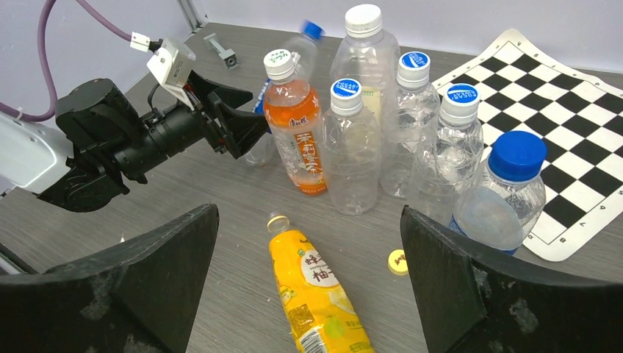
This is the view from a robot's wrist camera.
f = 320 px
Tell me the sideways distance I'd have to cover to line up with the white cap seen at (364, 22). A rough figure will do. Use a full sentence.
Lining my fingers up with the white cap seen at (364, 22) takes a sideways move of 6 centimetres right.
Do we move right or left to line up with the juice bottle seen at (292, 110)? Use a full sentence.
From the hand's current position, the juice bottle seen at (292, 110) is to the left.
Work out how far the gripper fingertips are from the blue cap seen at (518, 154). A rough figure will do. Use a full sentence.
The blue cap seen at (518, 154) sits 14 centimetres from the gripper's fingertips.
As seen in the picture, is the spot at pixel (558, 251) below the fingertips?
Yes.
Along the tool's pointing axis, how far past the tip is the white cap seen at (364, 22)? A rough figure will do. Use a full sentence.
Projected onto the approach axis, the distance from the fingertips to the white cap seen at (364, 22) comes to 26 centimetres.
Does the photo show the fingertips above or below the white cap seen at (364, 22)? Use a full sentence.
In the photo, the fingertips are below the white cap seen at (364, 22).
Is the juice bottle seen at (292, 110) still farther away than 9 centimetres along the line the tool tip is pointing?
Yes.
